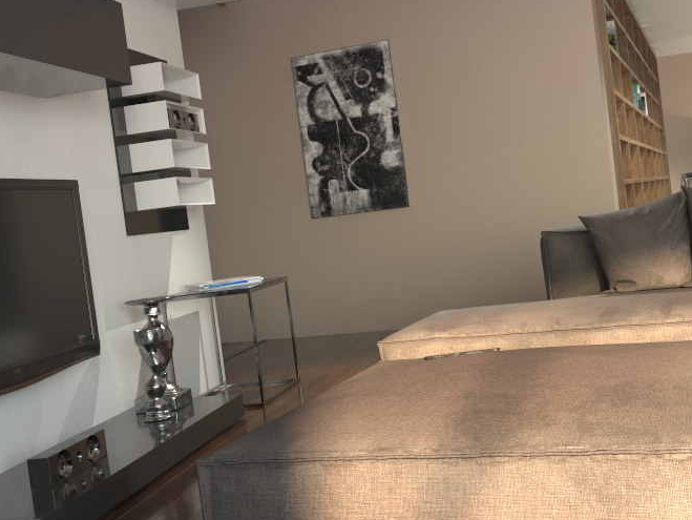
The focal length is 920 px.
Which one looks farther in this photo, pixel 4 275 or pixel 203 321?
pixel 203 321

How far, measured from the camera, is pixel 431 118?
633 centimetres

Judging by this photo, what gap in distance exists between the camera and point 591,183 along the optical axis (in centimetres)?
595

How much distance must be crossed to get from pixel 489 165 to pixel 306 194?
1.39 m

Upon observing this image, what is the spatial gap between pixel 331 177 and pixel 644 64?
16.5 ft

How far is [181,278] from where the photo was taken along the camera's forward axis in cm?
487

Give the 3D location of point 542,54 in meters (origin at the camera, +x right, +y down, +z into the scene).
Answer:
(1.29, -1.36, 6.00)

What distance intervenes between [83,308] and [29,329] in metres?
0.37

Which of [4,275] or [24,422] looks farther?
[24,422]

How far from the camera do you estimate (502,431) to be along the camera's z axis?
1.73 metres

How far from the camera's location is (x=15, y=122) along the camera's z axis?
3.57 meters

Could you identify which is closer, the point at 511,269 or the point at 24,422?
the point at 24,422

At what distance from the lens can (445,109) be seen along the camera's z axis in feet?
20.6

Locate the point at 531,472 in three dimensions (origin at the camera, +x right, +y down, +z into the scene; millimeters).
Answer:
(331, 378, 1634)

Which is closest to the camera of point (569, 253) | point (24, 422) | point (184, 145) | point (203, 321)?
point (24, 422)

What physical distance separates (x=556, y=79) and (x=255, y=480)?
469 centimetres

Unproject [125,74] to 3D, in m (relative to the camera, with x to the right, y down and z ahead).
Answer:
(-0.85, -0.72, 3.64)

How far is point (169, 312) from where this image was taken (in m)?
4.69

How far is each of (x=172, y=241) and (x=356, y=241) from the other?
2.05 metres

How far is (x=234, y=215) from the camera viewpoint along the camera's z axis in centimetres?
699

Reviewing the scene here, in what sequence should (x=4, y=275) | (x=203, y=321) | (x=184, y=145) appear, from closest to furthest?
(x=4, y=275) → (x=184, y=145) → (x=203, y=321)

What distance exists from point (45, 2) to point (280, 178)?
12.2 ft

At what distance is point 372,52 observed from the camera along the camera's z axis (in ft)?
21.1
